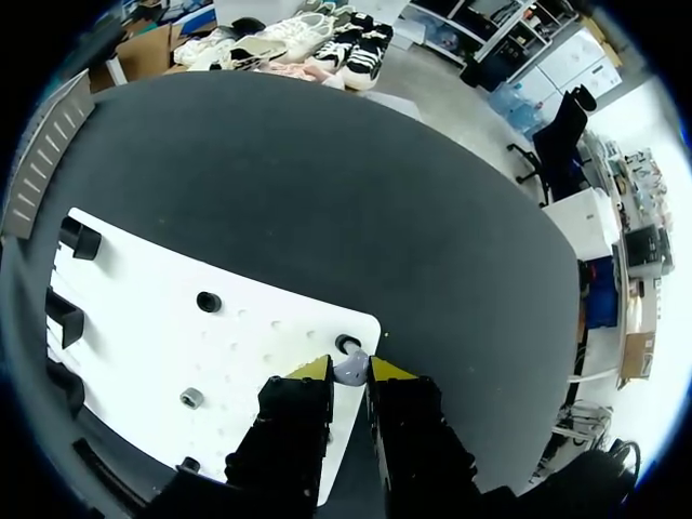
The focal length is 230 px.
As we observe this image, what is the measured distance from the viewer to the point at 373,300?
14.4 cm

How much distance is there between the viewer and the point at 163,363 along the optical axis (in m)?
0.095

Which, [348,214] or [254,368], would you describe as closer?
[254,368]

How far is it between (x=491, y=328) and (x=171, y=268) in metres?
0.244

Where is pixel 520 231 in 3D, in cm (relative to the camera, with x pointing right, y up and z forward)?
(19.0, 4.4, 20.1)

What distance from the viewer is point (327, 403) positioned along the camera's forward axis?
7.5 centimetres

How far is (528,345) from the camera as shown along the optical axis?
0.597ft

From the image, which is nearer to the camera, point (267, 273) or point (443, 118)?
point (267, 273)

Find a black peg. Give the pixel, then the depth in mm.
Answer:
(347, 344), 113 mm

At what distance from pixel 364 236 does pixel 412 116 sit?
1.446 m

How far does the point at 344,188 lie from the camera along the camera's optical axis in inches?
5.95

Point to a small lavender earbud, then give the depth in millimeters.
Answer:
(351, 369), 92 millimeters

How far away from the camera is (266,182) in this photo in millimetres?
137

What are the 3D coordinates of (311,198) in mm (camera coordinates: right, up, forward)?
(-26, 48, 144)

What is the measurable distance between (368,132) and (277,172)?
3.35 inches

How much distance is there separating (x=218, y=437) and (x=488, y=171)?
33.5cm

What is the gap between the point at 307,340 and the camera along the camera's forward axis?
122 millimetres

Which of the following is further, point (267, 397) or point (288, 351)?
point (288, 351)

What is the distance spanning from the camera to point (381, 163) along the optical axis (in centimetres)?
16.3
